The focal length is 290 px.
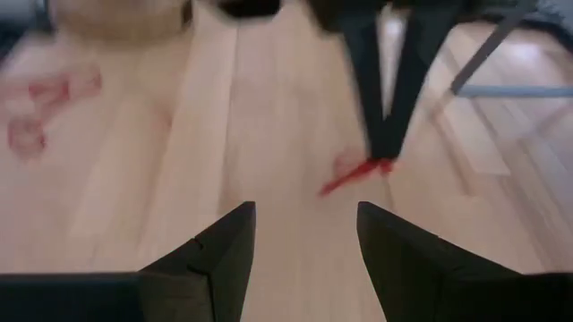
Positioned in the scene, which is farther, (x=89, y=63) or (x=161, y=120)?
(x=89, y=63)

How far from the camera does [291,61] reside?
0.325m

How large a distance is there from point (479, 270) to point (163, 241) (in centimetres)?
17.8

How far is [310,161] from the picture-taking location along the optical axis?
0.247m

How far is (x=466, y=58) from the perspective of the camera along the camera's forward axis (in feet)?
1.294

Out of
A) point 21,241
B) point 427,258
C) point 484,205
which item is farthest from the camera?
point 484,205

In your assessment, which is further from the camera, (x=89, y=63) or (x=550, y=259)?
(x=89, y=63)

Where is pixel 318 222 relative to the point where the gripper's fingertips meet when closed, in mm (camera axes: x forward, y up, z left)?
(107, -24, -15)

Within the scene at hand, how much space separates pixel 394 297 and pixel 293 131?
196 mm

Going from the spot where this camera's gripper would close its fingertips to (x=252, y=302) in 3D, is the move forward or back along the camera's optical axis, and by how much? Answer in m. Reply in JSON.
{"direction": "forward", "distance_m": 0.068}

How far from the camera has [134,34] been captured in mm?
289

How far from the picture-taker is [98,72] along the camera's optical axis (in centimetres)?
26.8

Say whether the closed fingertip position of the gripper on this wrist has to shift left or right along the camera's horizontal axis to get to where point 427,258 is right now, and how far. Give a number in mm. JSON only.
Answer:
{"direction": "right", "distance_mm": 22}

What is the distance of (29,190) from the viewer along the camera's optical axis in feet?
0.638

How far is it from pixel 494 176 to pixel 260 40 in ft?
0.929

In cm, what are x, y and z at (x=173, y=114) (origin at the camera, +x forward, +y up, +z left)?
(25.3, 4.3, 9.6)

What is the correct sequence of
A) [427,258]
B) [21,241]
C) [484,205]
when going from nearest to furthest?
1. [427,258]
2. [21,241]
3. [484,205]

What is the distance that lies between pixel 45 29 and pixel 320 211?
1.049ft

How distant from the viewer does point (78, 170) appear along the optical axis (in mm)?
209

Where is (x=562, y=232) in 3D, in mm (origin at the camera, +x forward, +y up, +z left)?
(248, -58, -239)

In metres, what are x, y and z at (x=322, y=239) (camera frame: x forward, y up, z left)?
(0.208, -0.054, -0.027)

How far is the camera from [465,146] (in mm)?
292

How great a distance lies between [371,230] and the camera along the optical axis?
0.311 ft

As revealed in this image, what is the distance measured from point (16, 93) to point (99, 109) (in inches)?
2.69

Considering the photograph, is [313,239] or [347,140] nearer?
[313,239]

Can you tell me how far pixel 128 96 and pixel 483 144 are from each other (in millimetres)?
350

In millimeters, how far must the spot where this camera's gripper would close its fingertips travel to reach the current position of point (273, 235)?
102
